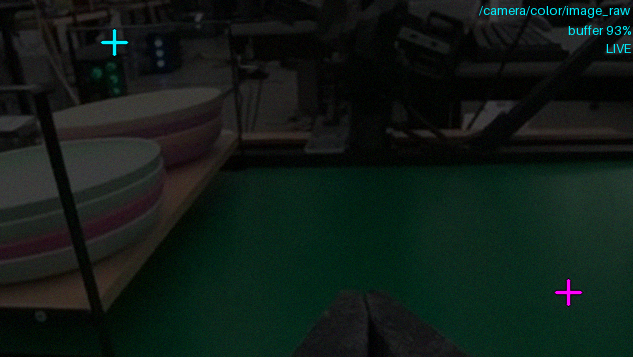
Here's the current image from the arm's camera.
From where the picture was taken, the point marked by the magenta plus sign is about 408mm away.
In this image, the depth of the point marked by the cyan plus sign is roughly 4278mm.
